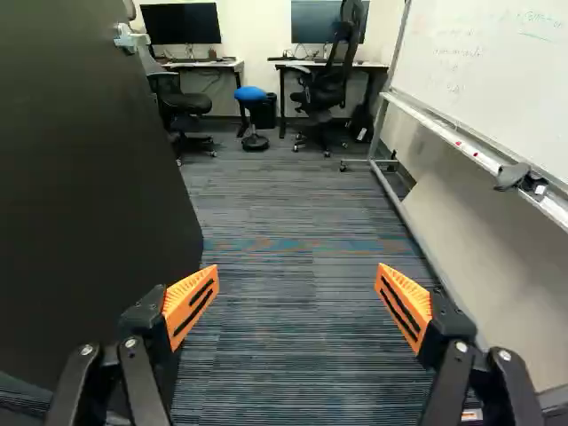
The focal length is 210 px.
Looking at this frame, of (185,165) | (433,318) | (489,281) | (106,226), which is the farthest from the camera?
(185,165)

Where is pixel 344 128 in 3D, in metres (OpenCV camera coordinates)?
(0.756, -1.340, 3.023)

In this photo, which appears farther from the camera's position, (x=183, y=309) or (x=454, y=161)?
(x=454, y=161)

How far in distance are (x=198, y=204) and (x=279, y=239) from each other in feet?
2.41

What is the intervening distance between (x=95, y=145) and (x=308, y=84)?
192.7 cm

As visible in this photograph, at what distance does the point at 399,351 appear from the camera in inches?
35.49

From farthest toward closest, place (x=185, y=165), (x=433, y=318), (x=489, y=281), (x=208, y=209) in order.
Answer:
(x=185, y=165) → (x=208, y=209) → (x=489, y=281) → (x=433, y=318)

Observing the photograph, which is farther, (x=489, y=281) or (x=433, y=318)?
(x=489, y=281)

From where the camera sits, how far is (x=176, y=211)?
3.013 ft

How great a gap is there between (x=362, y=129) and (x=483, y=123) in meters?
1.86

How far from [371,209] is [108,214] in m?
1.52

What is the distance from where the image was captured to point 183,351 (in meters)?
0.88

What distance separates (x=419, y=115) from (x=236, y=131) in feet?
7.63

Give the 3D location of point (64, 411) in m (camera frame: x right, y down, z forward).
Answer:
(-0.086, 0.071, 0.074)

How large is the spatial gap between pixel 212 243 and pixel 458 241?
1.37 metres

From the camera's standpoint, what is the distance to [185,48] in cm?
250.9

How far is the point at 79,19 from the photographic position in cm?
45.3

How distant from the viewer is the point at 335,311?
1024 millimetres

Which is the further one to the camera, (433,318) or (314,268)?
(314,268)

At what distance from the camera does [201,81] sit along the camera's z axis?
9.126 ft

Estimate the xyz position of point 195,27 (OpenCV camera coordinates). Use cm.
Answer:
(-104.7, -211.8, 226.2)

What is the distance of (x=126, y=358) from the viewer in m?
0.10

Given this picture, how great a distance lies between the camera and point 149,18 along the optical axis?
2.19 meters
